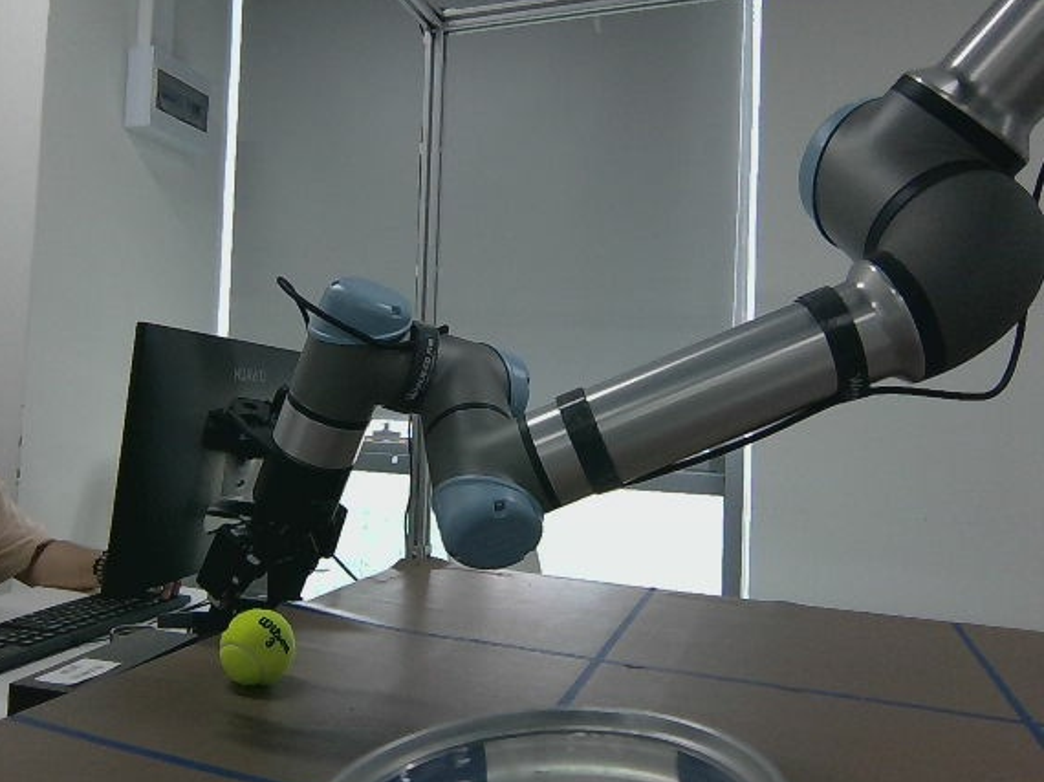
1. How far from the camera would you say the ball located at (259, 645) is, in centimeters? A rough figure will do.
about 77 cm
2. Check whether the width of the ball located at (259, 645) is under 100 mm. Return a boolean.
true
